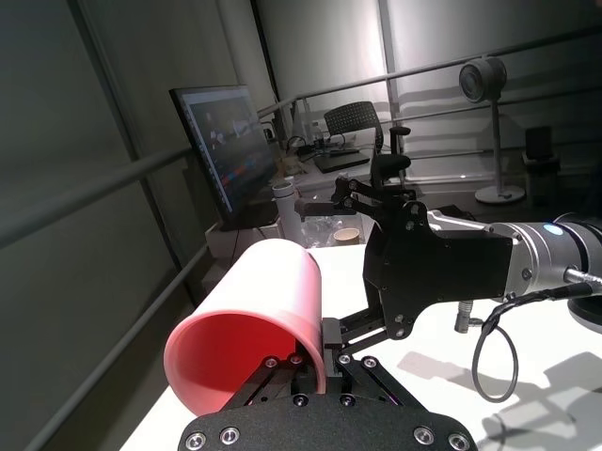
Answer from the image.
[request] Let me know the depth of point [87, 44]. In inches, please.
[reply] about 45.2 in
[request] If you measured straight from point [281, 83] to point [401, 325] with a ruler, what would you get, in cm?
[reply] about 313.6 cm
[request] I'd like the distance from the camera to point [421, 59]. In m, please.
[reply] about 2.685 m
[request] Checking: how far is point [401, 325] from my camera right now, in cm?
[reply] about 24.1 cm
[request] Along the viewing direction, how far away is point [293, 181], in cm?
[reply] about 120.1 cm
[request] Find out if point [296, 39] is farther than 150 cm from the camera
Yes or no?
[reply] yes
